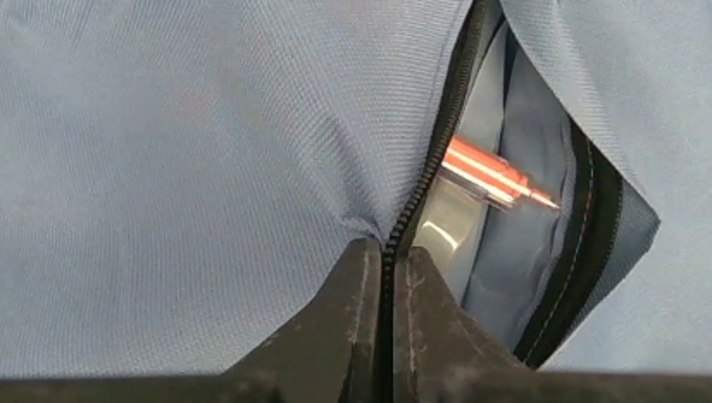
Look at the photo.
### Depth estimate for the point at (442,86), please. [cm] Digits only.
22.0

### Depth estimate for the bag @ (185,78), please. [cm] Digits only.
22.8

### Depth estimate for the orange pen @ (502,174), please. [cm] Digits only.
23.4

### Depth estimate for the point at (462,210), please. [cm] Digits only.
23.6

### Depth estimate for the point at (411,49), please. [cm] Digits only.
22.0

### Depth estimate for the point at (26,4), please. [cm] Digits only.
23.0

